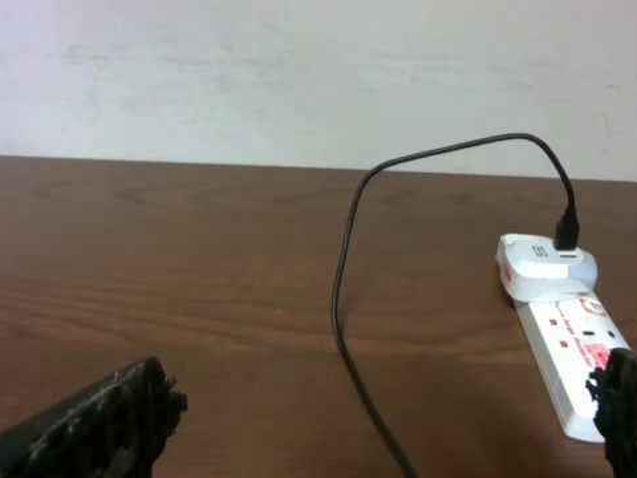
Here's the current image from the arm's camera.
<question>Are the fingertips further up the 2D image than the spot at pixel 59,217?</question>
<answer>No.</answer>
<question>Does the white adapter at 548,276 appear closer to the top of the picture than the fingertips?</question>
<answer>Yes.</answer>
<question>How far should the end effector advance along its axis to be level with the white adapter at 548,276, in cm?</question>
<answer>21.3 centimeters.</answer>
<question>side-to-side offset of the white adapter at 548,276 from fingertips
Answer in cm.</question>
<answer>13.0 centimeters to the right.</answer>
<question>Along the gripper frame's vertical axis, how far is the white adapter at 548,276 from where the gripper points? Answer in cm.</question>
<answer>9.2 centimeters down.</answer>
